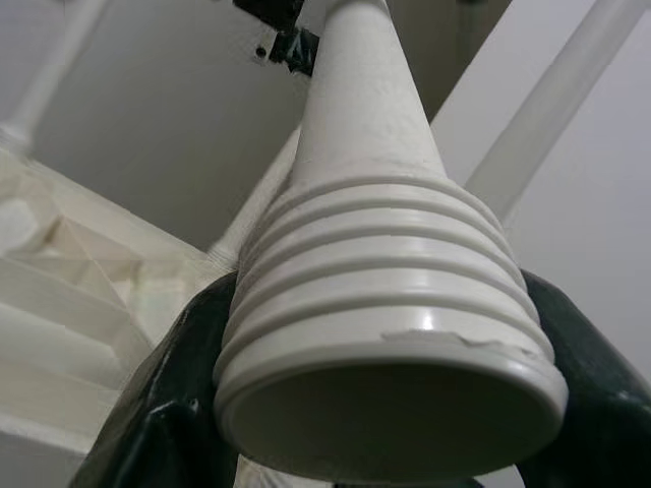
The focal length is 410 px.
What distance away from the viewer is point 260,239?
6.4 cm

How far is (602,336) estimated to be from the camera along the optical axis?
6.4 centimetres

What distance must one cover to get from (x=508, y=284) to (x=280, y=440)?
41 mm

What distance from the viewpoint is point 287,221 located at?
0.198 ft

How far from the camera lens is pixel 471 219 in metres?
0.061

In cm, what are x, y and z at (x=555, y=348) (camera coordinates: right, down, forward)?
(3.5, 1.7, 6.2)

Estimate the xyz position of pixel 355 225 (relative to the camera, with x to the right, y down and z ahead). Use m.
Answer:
(0.004, -0.002, 0.055)

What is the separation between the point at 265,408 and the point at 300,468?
0.77 inches

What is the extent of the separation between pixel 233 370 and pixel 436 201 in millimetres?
37

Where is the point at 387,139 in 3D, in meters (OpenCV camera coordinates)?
(0.010, -0.017, 0.070)

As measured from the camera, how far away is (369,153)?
6.8 cm

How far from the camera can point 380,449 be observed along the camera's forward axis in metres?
0.063

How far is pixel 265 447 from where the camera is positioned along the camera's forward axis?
0.210 feet

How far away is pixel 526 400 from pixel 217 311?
0.049 meters

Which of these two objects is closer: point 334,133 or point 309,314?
point 309,314

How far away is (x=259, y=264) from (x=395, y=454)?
37 mm

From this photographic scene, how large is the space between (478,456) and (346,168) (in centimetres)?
4.9

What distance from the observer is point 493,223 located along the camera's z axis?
68 mm

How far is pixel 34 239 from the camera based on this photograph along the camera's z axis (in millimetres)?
404
